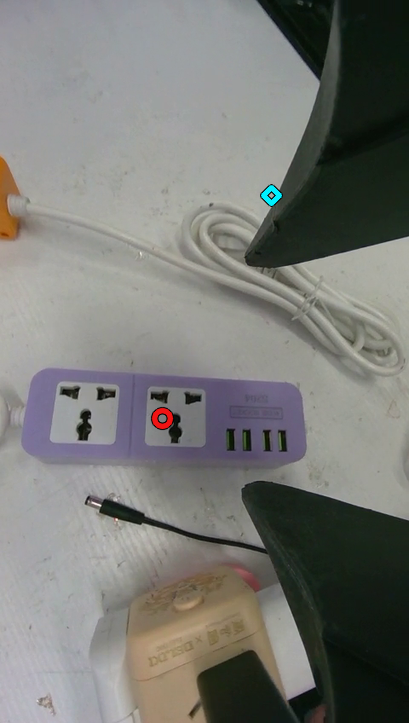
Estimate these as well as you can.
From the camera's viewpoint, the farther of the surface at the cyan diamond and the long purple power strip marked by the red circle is the surface at the cyan diamond.
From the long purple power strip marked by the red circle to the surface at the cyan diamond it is 0.217 m.
